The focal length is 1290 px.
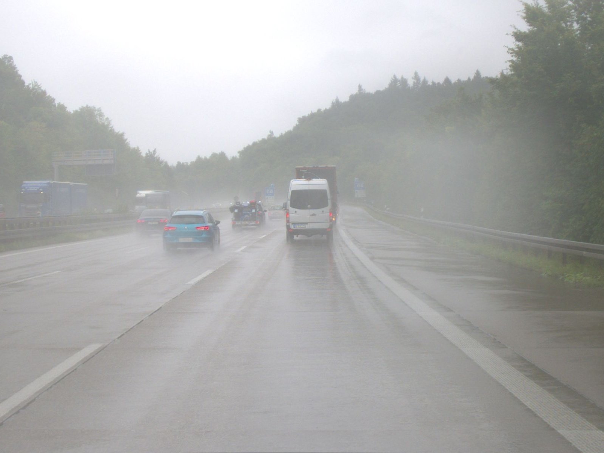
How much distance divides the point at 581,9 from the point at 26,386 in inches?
1600

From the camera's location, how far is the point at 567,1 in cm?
4852

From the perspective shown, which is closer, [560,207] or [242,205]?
[560,207]

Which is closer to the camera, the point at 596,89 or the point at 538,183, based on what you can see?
the point at 596,89

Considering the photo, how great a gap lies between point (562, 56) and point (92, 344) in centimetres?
3572

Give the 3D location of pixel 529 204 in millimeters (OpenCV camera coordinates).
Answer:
(10102, -977, 57618)

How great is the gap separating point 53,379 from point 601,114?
37.2m

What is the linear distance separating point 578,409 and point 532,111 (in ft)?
135

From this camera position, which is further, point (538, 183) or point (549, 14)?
point (538, 183)

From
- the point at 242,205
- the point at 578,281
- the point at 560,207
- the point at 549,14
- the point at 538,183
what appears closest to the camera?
the point at 578,281

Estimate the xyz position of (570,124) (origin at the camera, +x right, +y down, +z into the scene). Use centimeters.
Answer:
(1042, -395, 5029)

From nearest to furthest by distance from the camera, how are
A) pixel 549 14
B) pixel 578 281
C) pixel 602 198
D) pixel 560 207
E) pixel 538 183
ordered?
pixel 578 281 → pixel 602 198 → pixel 560 207 → pixel 549 14 → pixel 538 183

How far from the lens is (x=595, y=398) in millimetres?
10065

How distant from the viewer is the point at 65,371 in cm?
1122

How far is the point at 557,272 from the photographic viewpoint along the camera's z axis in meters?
28.5

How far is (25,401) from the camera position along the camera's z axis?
9.63 metres

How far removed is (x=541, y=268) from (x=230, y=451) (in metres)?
23.6

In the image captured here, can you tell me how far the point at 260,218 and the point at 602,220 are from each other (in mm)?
38486

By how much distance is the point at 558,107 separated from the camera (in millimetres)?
48296

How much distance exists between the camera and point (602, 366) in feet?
39.5

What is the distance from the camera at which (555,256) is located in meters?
34.2

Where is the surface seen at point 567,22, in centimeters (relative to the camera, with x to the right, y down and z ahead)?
(981, -748, 4791)

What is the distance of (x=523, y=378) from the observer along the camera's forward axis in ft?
36.9
